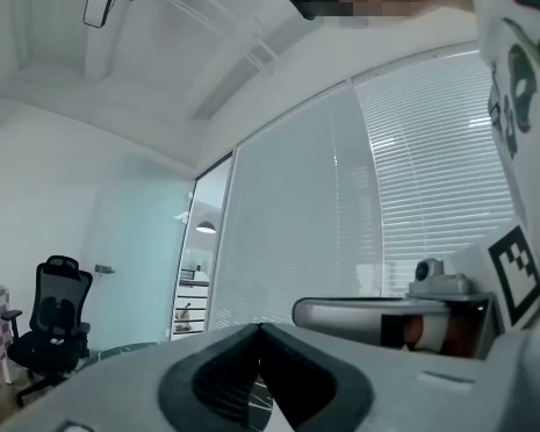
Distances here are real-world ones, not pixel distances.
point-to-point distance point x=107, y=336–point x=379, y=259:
244.1 centimeters.
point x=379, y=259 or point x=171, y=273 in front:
Point x=379, y=259.
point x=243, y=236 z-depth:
120.8 centimeters.
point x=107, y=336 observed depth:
112.7 centimeters.
